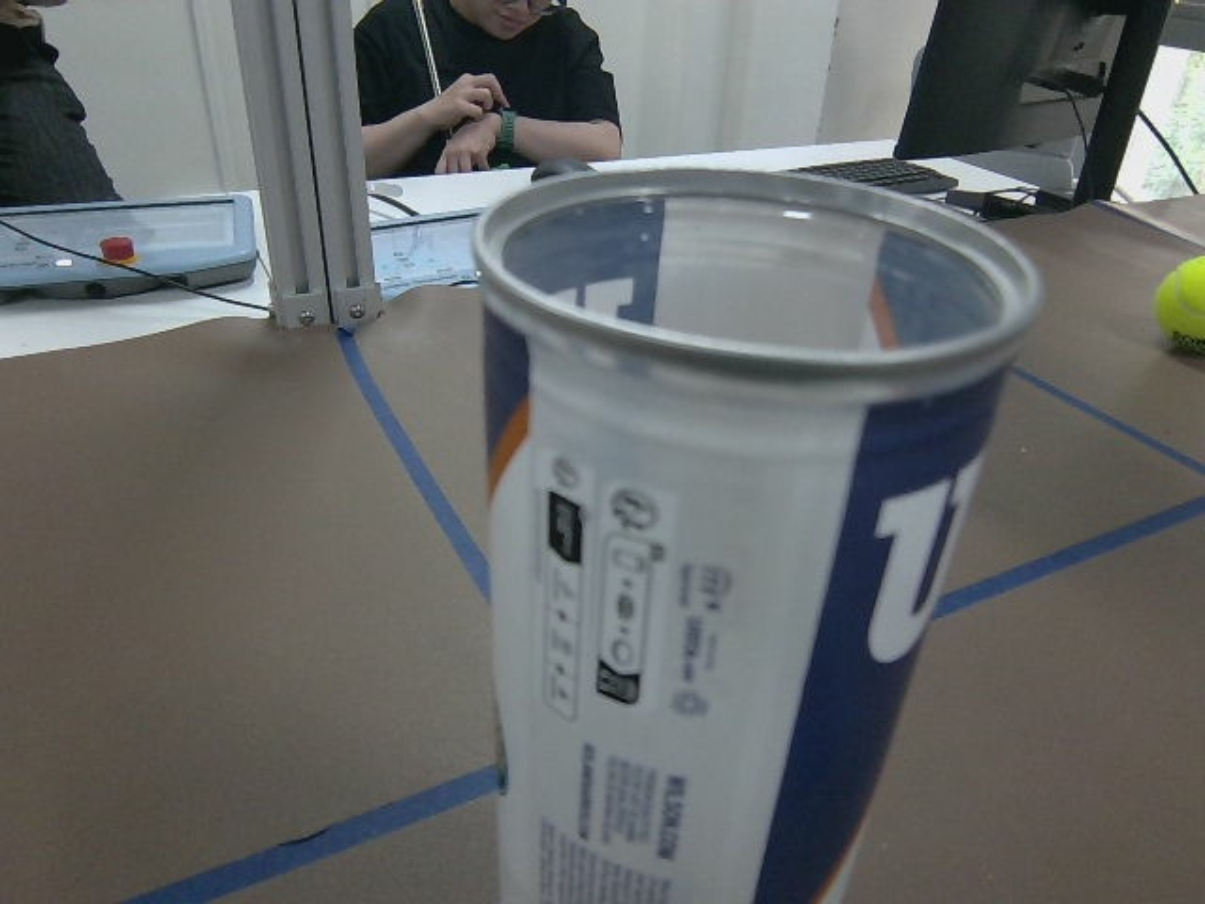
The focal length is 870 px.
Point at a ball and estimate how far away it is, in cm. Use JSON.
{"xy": [1181, 290], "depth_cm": 60.7}
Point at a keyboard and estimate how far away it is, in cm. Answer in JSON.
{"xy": [893, 174], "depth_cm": 134.8}
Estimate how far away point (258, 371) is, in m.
0.526
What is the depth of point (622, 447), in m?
0.101
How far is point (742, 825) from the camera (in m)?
0.131
